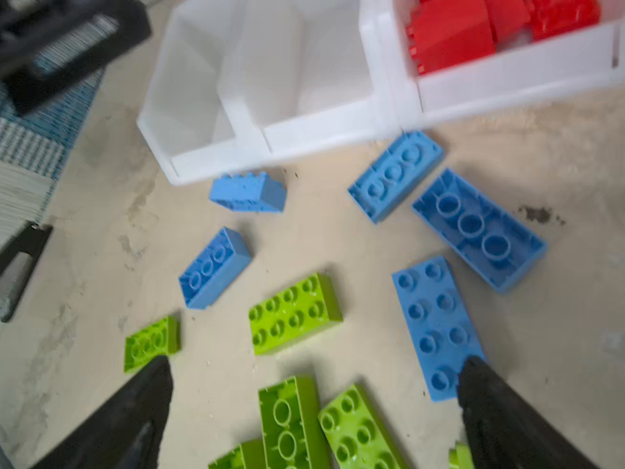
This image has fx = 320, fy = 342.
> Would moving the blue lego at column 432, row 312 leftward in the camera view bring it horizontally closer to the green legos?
Yes
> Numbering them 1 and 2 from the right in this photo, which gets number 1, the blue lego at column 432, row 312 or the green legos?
The blue lego
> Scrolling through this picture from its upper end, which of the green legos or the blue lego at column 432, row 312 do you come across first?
The blue lego
